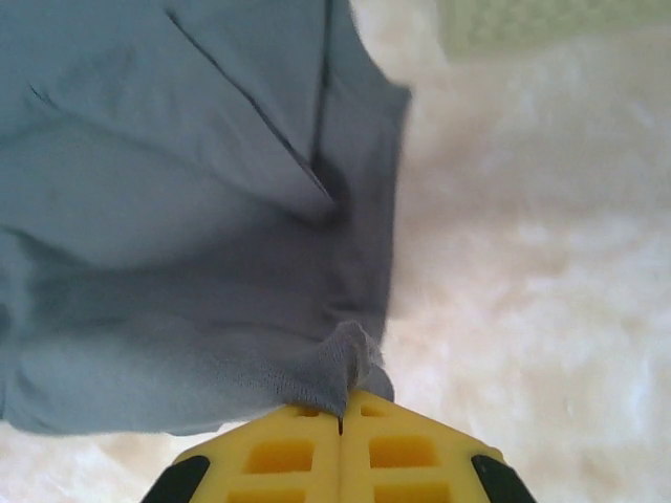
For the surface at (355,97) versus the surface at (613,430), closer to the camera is the surface at (613,430).
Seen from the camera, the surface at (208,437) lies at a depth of 25.7 cm.
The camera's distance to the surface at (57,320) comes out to 25.5 cm.
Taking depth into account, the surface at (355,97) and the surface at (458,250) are 11.9 cm apart.
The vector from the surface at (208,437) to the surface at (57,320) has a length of 11.9 cm.
